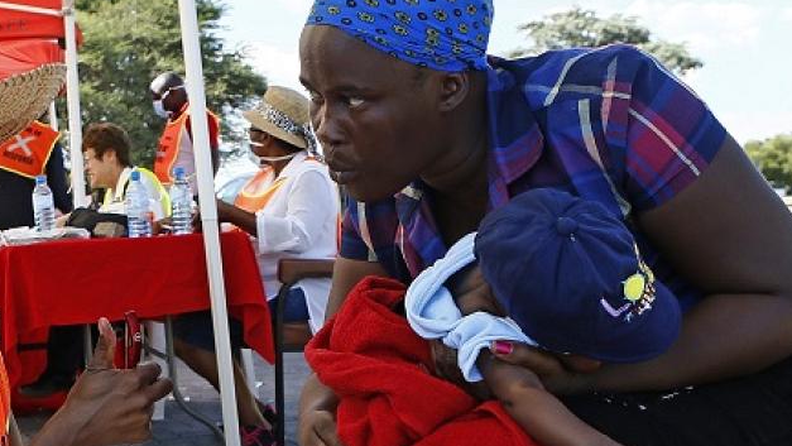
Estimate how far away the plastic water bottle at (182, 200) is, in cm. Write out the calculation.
Opposite edges: (180, 167), (183, 234)
True size ≈ 32.8 cm
Size in the image = √((183 - 180)² + (234 - 167)²) = 67 px
Focal length ≈ 1080 px
Depth = focal length × true size / size in the image = 1080 × 32.8 / 67 = 528.7 cm
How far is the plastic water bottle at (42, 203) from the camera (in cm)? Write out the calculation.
Opposite edges: (42, 175), (47, 231)
True size ≈ 30.9 cm
Size in the image = √((47 - 42)² + (231 - 175)²) = 56 px
Depth = focal length × true size / size in the image = 1080 × 30.9 / 56 = 595.9 cm
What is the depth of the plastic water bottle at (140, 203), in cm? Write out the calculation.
Opposite edges: (134, 168), (140, 237)
True size ≈ 33.7 cm
Size in the image = √((140 - 134)² + (237 - 168)²) = 69 px
Depth = focal length × true size / size in the image = 1080 × 33.7 / 69 = 527.5 cm
